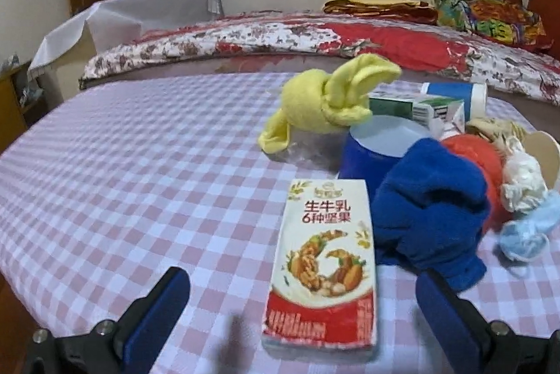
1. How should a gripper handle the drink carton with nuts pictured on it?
Grip its sides gently without squeezing
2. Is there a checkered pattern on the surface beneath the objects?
Yes, the surface has a checkered pattern.
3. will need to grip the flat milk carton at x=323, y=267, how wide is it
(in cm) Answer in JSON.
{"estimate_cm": 5.1}
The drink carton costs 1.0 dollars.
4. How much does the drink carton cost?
The drink carton costs 1.0 dollars.
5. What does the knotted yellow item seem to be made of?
Soft fabric
